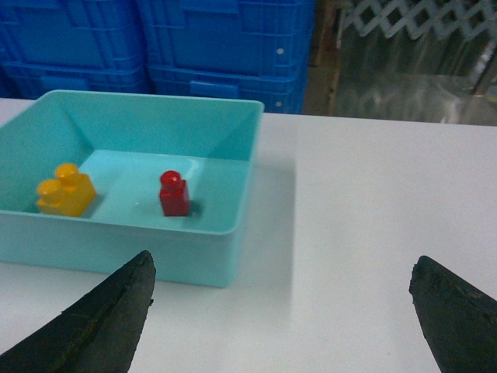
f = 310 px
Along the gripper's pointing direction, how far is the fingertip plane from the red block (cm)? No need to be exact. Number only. 24
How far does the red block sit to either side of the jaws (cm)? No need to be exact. left: 11
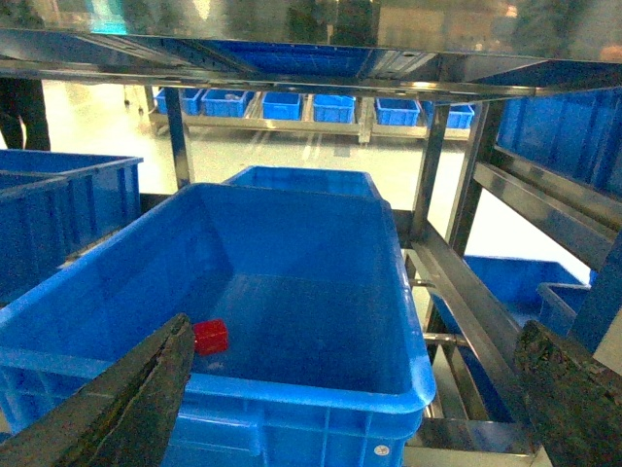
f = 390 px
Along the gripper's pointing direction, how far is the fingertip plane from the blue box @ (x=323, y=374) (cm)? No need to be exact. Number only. 27
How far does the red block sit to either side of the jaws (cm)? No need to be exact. left: 15
